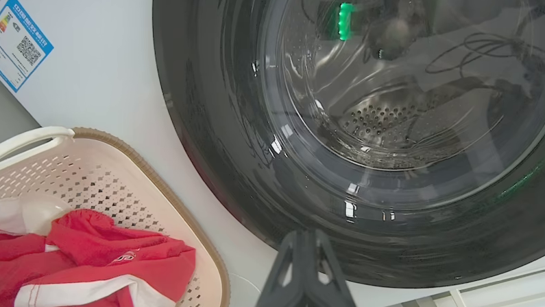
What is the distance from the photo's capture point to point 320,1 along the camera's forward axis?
321 mm

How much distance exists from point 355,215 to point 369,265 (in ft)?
0.200

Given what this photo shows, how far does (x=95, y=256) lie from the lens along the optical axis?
0.384 meters

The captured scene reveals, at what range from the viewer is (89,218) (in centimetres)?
43.1

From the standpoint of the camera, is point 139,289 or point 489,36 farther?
point 139,289

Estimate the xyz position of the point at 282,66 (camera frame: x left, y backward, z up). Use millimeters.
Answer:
(-11, -353, 88)

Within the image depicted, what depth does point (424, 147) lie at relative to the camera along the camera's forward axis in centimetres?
34.9

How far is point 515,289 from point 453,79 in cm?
130.3

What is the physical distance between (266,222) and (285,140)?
96 millimetres

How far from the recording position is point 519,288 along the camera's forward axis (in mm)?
1159

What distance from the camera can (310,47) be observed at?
34.6 centimetres

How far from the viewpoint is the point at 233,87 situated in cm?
33.3

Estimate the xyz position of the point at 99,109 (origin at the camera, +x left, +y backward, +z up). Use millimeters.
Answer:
(202, -424, 51)

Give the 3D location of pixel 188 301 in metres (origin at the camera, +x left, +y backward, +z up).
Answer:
(0.113, -0.451, -0.198)

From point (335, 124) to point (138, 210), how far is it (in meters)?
0.278

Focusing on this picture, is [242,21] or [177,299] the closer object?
[242,21]

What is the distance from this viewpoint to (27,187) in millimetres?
400

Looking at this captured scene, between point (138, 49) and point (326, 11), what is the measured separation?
195mm

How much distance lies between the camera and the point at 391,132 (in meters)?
0.359

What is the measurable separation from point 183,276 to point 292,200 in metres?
0.175

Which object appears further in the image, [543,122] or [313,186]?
[313,186]
